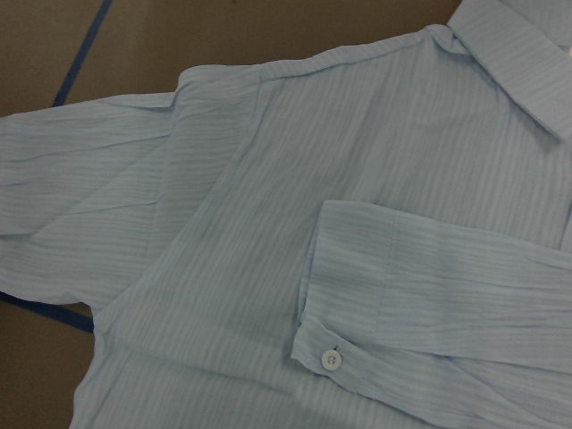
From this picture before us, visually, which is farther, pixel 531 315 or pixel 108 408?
pixel 108 408

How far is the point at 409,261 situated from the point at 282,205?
95 mm

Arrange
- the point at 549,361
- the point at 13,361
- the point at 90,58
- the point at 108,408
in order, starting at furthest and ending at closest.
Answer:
the point at 90,58 → the point at 13,361 → the point at 108,408 → the point at 549,361

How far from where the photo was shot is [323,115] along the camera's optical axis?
0.31 meters

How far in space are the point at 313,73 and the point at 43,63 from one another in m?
0.24

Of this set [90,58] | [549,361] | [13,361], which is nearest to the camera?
[549,361]

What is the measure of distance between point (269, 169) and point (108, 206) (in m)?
0.13

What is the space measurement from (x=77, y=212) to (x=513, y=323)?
0.32 meters

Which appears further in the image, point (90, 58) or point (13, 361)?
point (90, 58)

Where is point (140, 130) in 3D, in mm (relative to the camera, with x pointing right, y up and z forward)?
(-118, 67, 332)

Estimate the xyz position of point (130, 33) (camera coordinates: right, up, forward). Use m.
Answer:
(-0.138, 0.158, 0.362)

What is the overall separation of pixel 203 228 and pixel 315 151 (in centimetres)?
9.9

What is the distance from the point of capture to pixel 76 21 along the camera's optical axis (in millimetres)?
376

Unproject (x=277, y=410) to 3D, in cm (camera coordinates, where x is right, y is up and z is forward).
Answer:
(-0.6, -12.2, 25.6)

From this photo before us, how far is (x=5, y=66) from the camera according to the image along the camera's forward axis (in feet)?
1.23

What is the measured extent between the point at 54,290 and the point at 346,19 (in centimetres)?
30.7

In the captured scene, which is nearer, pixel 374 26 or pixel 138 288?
pixel 138 288

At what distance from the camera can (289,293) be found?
0.28 metres

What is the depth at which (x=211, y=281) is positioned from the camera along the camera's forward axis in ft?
0.94

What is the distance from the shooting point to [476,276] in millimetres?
262

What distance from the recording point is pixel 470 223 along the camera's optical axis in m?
0.27

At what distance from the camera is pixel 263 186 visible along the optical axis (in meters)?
0.30

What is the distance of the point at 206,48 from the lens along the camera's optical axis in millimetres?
346
